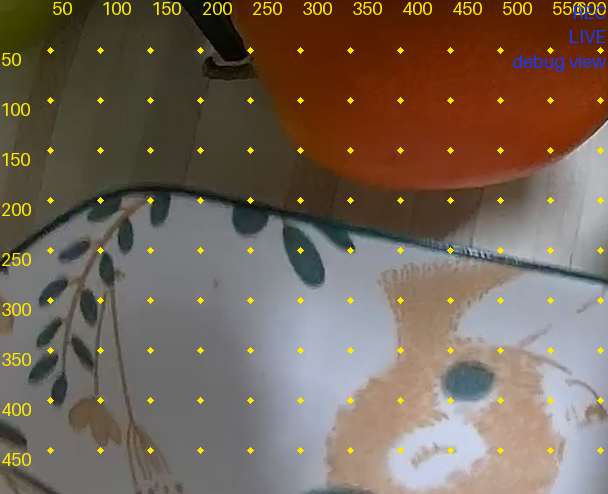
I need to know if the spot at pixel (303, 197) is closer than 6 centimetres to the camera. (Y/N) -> N.
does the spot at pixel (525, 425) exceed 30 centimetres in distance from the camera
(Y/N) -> N.
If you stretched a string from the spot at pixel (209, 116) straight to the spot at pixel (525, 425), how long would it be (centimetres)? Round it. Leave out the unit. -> 12
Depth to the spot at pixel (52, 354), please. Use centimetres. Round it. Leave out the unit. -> 13
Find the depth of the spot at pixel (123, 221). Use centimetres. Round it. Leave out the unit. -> 11
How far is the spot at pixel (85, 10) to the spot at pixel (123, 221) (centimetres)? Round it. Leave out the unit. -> 7
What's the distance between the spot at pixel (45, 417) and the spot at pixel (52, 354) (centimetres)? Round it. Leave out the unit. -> 2
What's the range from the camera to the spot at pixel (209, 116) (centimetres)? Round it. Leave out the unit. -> 14
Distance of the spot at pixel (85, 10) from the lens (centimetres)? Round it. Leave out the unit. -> 14
